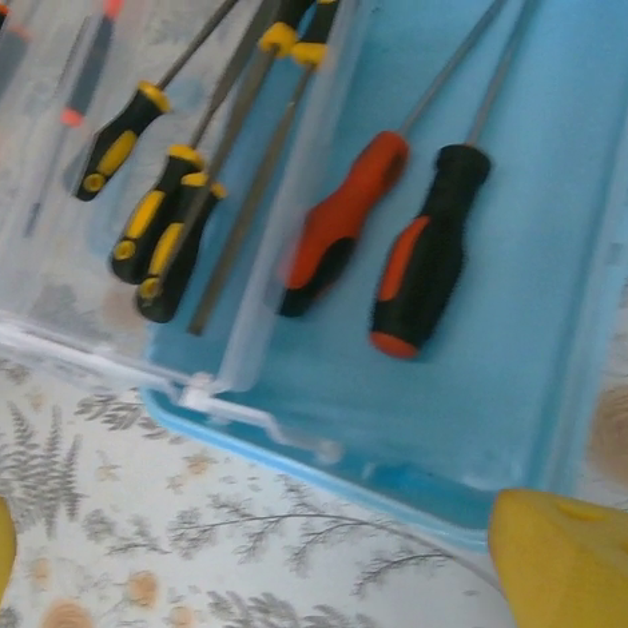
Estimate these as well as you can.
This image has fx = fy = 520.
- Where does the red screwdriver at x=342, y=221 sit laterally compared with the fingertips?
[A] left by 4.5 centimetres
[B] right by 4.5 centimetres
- [B] right by 4.5 centimetres
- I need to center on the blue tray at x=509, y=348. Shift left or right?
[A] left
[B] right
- [B] right
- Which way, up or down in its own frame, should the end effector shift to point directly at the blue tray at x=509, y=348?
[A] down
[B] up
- [A] down
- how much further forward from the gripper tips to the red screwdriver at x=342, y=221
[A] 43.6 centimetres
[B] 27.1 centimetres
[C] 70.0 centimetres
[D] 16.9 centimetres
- [D] 16.9 centimetres
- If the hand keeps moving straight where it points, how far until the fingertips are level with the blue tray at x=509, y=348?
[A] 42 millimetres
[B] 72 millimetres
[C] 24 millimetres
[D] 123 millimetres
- [D] 123 millimetres
